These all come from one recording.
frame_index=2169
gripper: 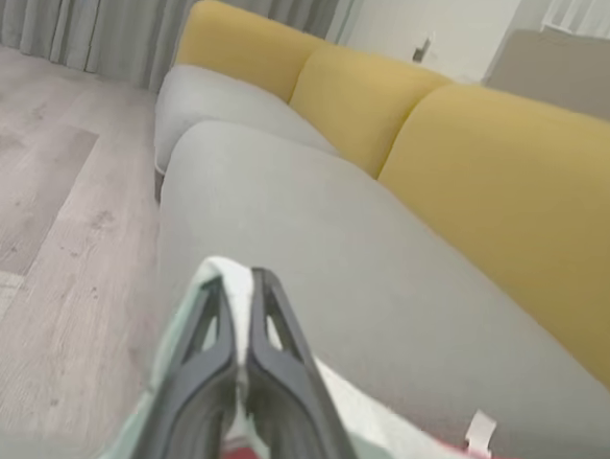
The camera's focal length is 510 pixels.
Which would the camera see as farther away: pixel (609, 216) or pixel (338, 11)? Pixel (338, 11) is deeper.
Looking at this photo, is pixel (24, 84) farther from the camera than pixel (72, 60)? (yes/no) No
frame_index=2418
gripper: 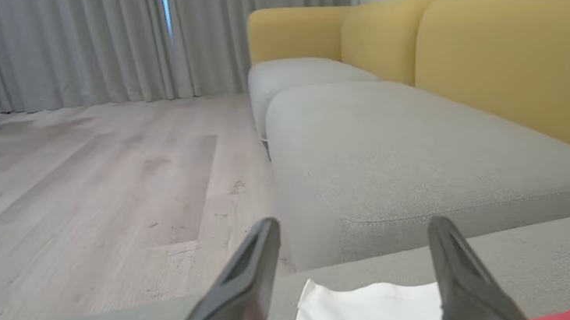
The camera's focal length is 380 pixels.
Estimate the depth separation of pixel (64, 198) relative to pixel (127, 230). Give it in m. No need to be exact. Around 0.3 meters, I think.
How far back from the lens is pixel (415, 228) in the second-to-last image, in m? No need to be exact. Estimated at 1.1 meters.
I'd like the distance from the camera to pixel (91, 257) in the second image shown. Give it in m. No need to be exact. It's 1.1 meters away.
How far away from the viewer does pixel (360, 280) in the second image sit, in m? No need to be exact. 0.3 meters or so.
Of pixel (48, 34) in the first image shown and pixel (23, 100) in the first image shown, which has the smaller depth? Should be pixel (23, 100) in the first image shown.
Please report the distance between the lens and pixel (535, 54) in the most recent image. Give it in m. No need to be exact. It's roughly 0.8 meters from the lens.
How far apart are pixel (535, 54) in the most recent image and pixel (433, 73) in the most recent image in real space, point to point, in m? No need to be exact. I'd say 0.5 meters.
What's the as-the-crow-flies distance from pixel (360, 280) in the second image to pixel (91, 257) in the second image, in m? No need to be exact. 1.0 meters
